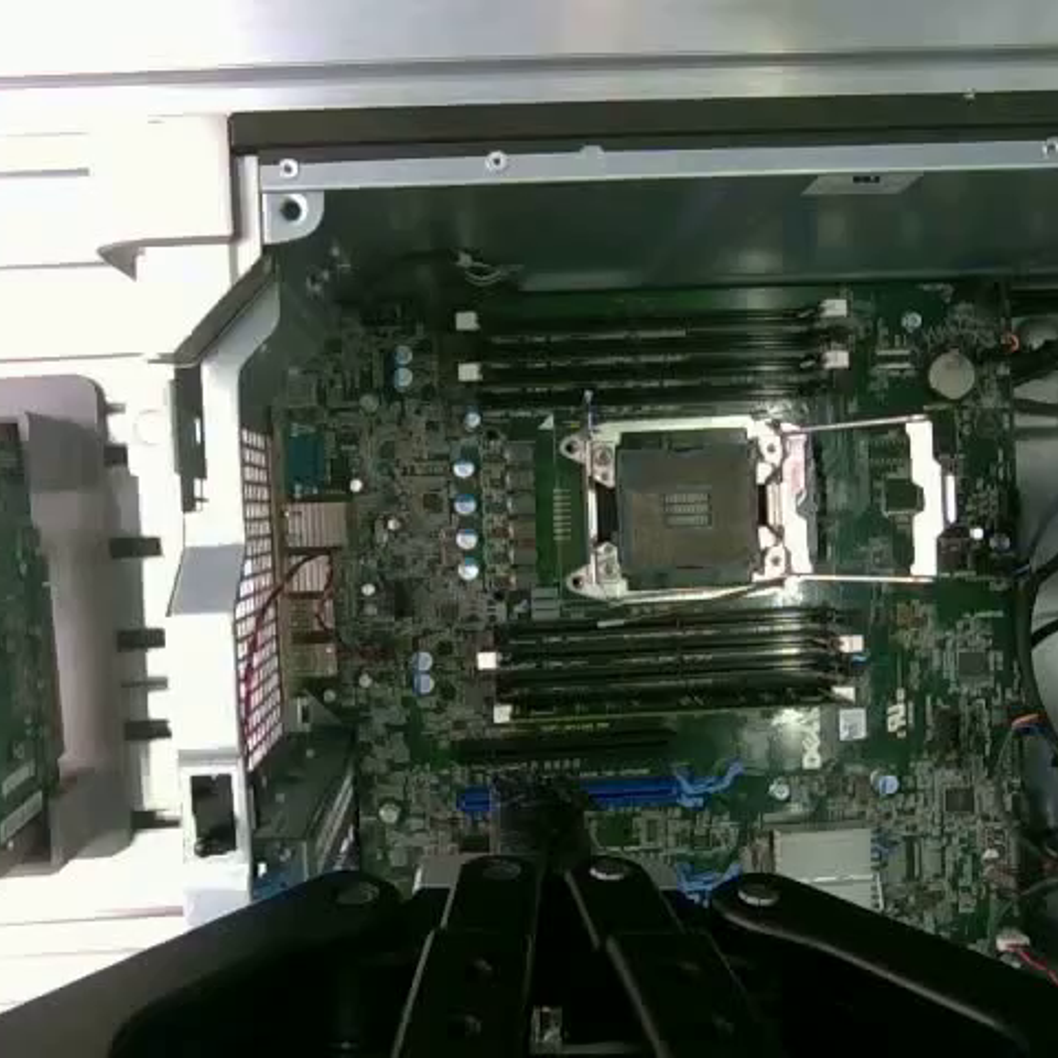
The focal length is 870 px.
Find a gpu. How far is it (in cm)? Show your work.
Position in the image: (7, 631)
Edge pixels: (0, 423), (8, 869)
Apparent size = √((8 - 0)² + (869 - 423)²) = 446 px
True size ≈ 16.3 cm
Depth = focal length · true size / apparent size = 870 · 16.3 / 446 = 31.8 cm
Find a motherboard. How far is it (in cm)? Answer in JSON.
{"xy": [677, 552], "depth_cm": 36.0}
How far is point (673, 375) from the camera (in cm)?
35.8
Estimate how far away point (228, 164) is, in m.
0.205
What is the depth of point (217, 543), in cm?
22.3
